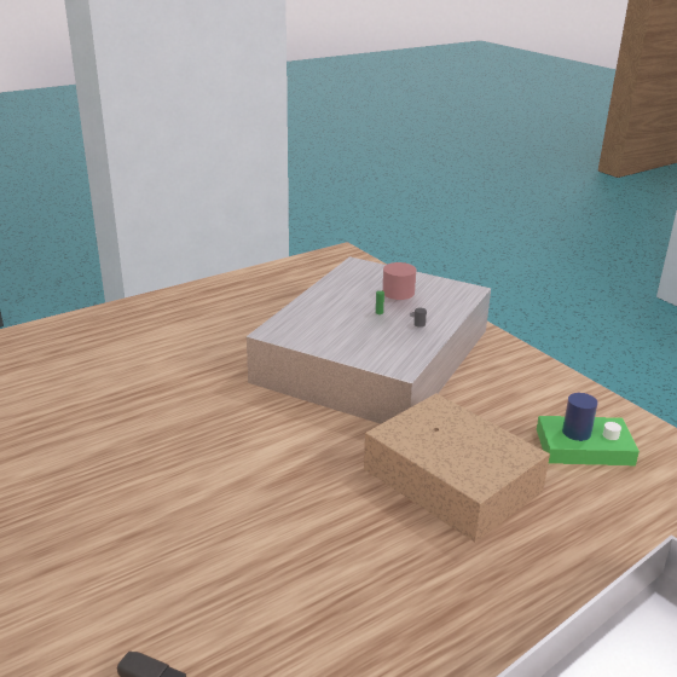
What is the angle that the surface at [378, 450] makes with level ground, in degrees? 89 degrees
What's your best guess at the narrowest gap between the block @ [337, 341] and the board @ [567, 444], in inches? 4 inches
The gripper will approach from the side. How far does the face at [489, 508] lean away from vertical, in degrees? 0 degrees
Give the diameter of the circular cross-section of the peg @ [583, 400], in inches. 1 inch
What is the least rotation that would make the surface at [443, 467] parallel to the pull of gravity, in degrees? 90 degrees
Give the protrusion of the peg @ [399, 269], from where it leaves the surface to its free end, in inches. 1 inch
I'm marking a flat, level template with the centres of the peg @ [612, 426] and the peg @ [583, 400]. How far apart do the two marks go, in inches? 1 inch
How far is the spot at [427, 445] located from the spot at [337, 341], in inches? 6 inches
